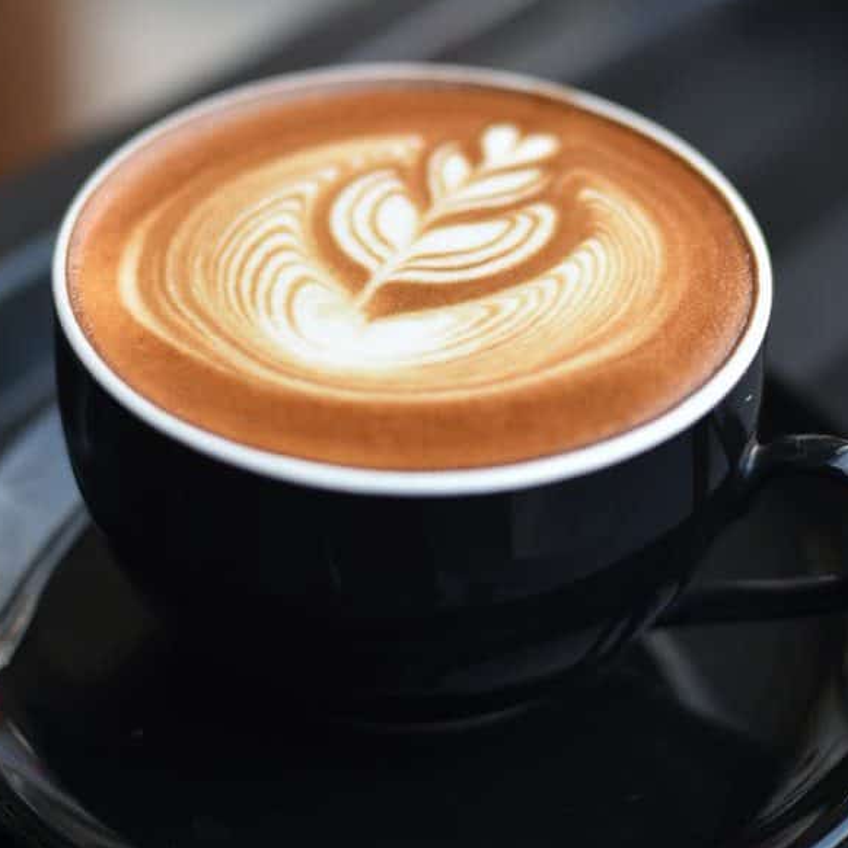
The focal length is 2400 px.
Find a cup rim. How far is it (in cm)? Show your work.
Position in the image: (430, 477)
Endpoints: (57, 296), (768, 319)
Span in pixels = sqrt((768 - 57)^2 + (319 - 296)^2) = 711 px
Actual span ≈ 9.7 cm
Distance = focal length * actual span / span in pixels = 2400 * 9.7 / 711 = 32.7 cm
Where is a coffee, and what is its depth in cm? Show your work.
Position in the image: (411, 274)
Endpoints: (67, 262), (749, 280)
Span in pixels = sqrt((749 - 67)^2 + (280 - 262)^2) = 682 px
Actual span ≈ 10.2 cm
Distance = focal length * actual span / span in pixels = 2400 * 10.2 / 682 = 35.9 cm
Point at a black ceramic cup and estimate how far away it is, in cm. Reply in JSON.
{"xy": [455, 532], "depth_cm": 32.0}
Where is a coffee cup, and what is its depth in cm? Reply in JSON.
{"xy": [402, 414], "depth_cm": 32.7}
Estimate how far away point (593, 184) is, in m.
0.374
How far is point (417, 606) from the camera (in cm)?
32.8
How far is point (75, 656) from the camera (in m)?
0.368
